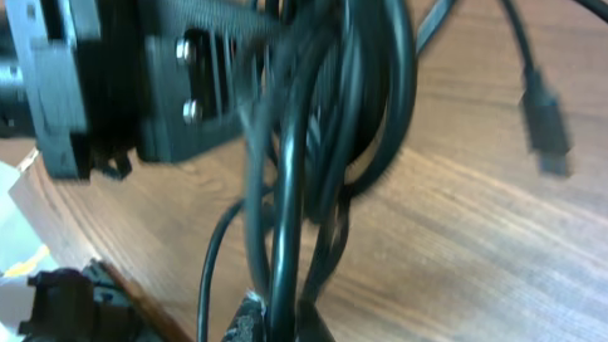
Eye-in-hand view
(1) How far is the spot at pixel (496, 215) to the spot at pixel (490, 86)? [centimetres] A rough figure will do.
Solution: 17 centimetres.
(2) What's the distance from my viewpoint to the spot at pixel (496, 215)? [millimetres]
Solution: 423 millimetres.
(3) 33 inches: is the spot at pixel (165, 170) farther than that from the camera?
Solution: Nope.
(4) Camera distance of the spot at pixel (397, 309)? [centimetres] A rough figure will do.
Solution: 42 centimetres.
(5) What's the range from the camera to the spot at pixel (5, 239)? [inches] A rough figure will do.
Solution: 86 inches.
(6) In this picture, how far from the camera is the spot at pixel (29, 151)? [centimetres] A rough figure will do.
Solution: 88 centimetres.
